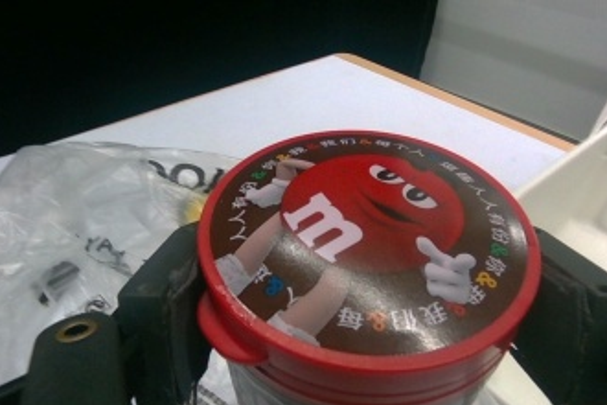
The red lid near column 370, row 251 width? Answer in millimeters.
53mm
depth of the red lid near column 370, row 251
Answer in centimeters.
5.9cm
